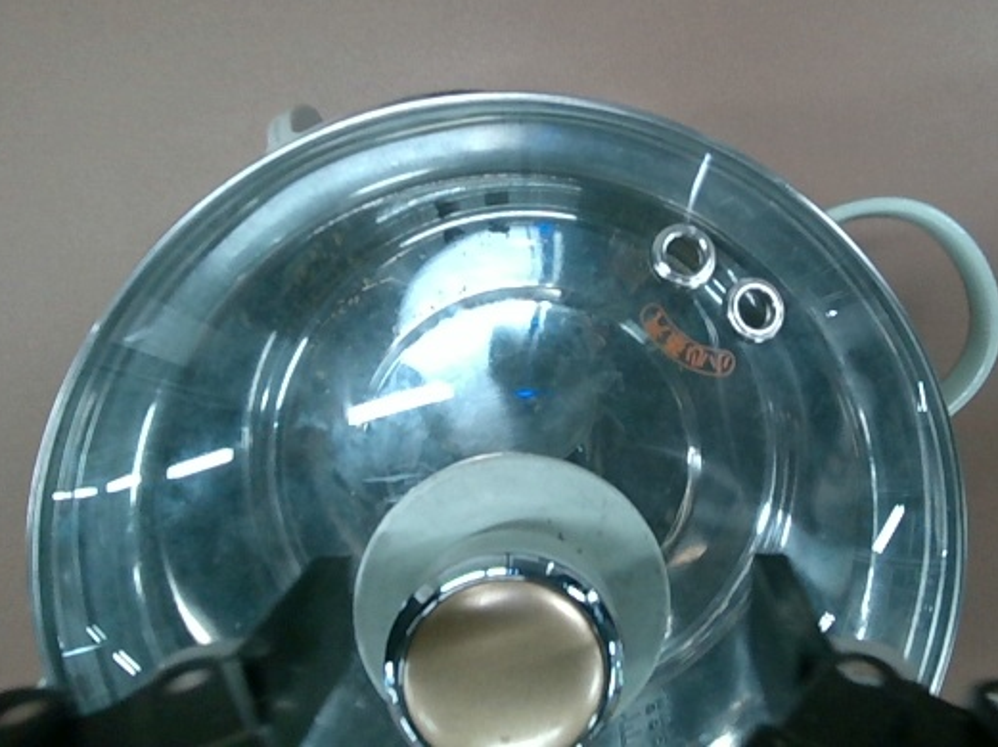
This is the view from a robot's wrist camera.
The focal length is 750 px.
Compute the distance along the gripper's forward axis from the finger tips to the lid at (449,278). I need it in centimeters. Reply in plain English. 4.2 centimetres more.
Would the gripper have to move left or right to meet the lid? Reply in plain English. The lid? left.
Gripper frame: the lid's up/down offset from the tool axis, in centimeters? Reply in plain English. Should be 6.3 centimetres up.
